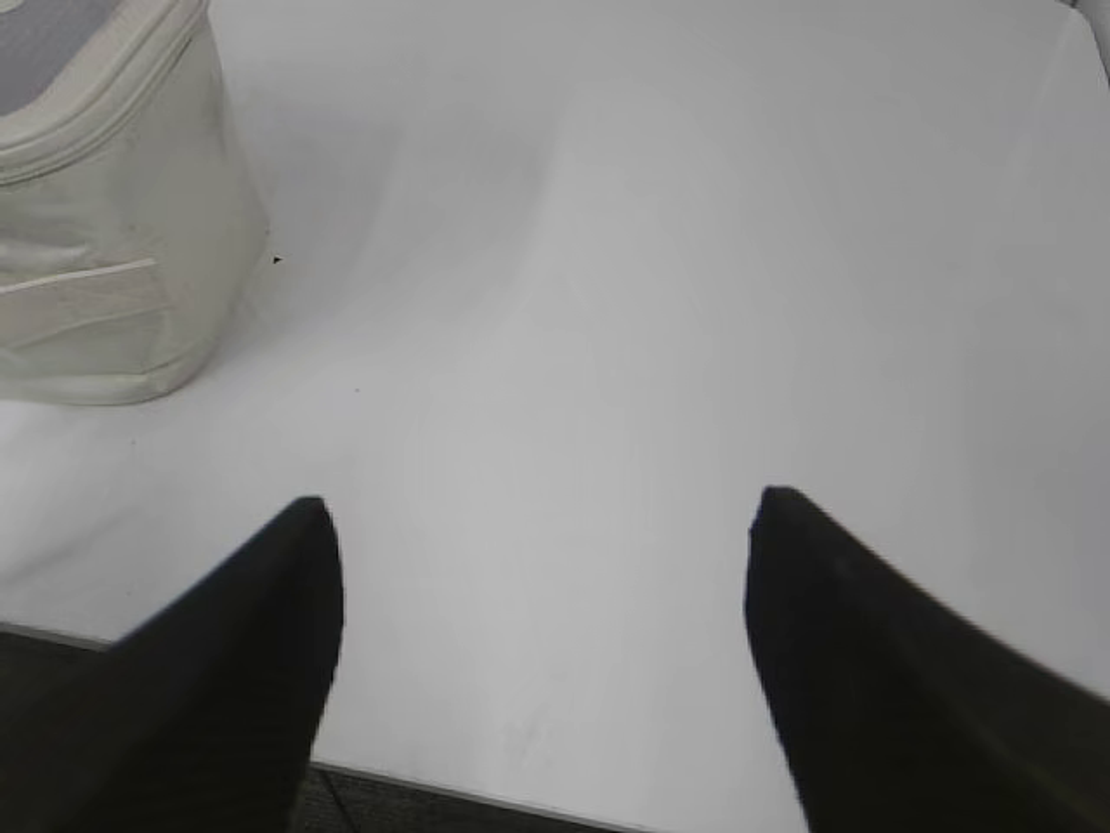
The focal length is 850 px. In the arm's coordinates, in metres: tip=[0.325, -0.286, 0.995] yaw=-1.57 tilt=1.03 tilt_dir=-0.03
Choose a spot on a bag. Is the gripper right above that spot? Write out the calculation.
Bag: pixel (104, 245)
Spot straight below the gripper: (515, 807)
Offset right in the image ≈ -0.146 m
Offset up in the image ≈ 0.166 m
Image right, in the arm's axes = (cos(yaw), sin(yaw)) = (cos(-1.57), sin(-1.57)) = (0.001, -1.000)
Image up, in the arm's axes = (-sin(yaw), cos(yaw)) = (1.000, 0.001)
Move = offset right * image right + offset up * image up = -0.146 * (0.001, -1.000) + 0.166 * (1.000, 0.001) = (0.166, 0.146) m
Goal = tip + move = (0.325, -0.286) + (0.166, 0.146) = (0.491, -0.140) m
Distance to move = sqrt(0.166^2 + 0.146^2) = 0.221 m
Lined up (within 0.02 m)? 0.221 >= 0.02, so no
